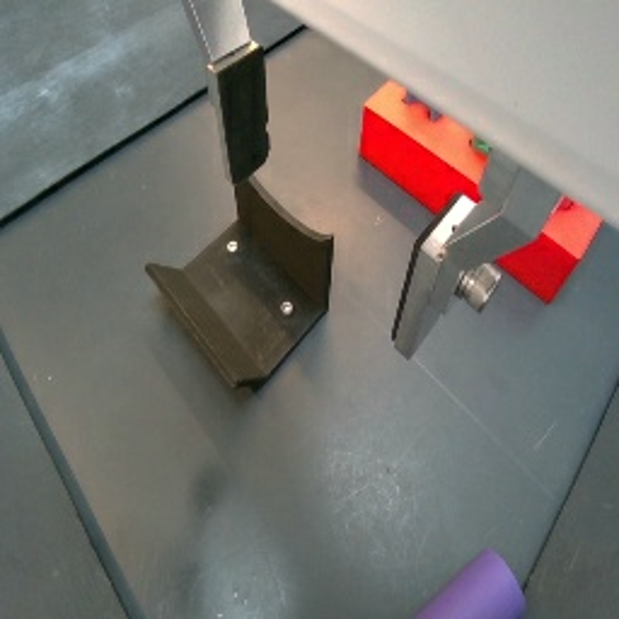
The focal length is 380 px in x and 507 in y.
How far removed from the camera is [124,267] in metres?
0.365

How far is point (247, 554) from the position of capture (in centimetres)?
25.8

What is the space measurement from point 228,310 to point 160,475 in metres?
0.115

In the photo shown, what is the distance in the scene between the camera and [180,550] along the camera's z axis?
259 millimetres

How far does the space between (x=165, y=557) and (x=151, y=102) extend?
0.378 m

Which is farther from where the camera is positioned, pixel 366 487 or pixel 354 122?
pixel 354 122

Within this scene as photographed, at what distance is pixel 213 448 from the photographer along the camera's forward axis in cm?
29.0

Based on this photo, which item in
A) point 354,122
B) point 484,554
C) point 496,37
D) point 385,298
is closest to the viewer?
point 496,37

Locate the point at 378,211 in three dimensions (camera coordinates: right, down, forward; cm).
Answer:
(8.0, -7.7, 39.8)

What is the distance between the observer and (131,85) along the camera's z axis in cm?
43.9

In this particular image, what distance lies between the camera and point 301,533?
264 millimetres

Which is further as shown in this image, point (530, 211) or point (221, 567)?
point (221, 567)

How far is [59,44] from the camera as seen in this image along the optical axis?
40.5 centimetres

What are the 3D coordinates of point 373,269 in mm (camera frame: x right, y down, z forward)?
(68, -29, 365)

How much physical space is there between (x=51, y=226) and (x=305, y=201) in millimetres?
265

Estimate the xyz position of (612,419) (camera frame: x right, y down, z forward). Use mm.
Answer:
(238, 64, 287)

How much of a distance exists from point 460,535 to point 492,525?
0.024m

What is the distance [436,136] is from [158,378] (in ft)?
1.022

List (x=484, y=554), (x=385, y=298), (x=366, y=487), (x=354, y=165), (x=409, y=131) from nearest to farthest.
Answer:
(x=484, y=554) → (x=366, y=487) → (x=385, y=298) → (x=409, y=131) → (x=354, y=165)

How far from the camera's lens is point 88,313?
1.125 ft

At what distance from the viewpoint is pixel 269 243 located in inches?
13.94

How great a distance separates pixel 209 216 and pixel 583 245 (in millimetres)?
345

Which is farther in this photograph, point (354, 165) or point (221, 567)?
point (354, 165)
